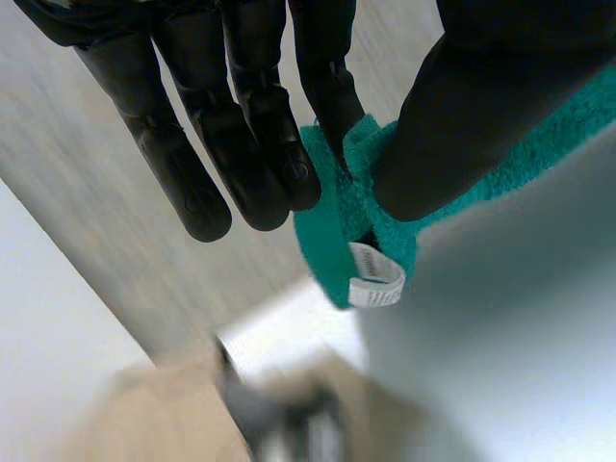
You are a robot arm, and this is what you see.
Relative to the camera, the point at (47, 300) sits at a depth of 0.519 m.
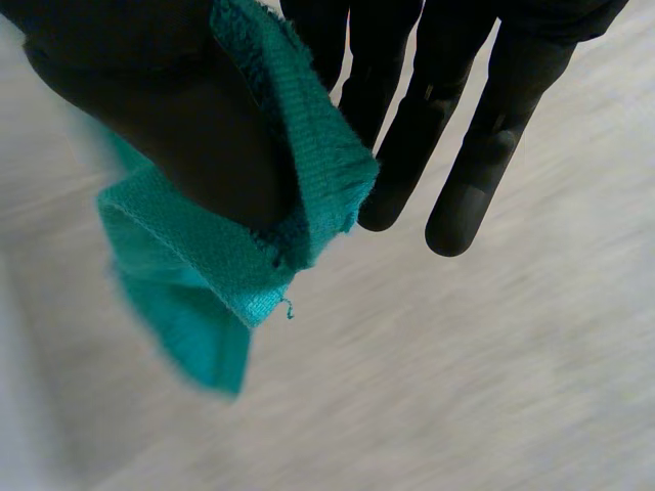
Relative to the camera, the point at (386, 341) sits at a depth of 0.507 m.
